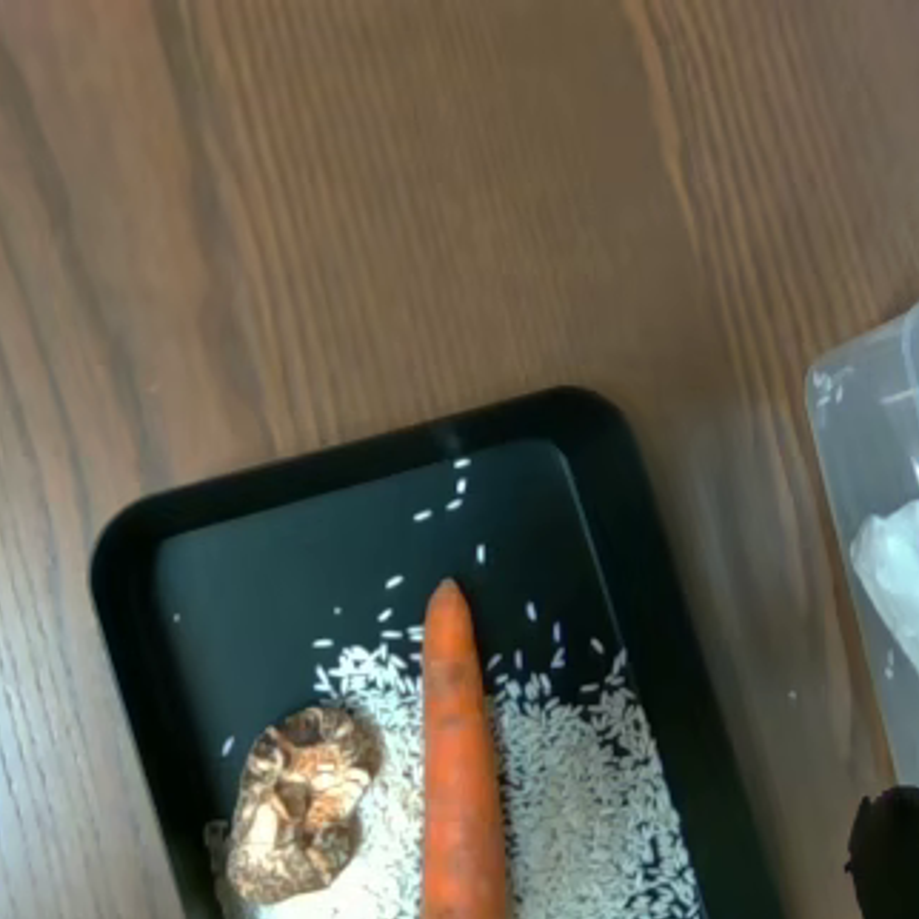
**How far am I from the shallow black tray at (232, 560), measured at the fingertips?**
I'd put it at 23.7 centimeters.

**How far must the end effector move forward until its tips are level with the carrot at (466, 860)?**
The carrot at (466, 860): 15.3 centimeters.

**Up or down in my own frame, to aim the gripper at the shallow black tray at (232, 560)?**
It's down in the gripper's frame.

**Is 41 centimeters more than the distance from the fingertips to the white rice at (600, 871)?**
Yes

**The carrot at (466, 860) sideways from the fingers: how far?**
About 1.6 centimeters right, I think.

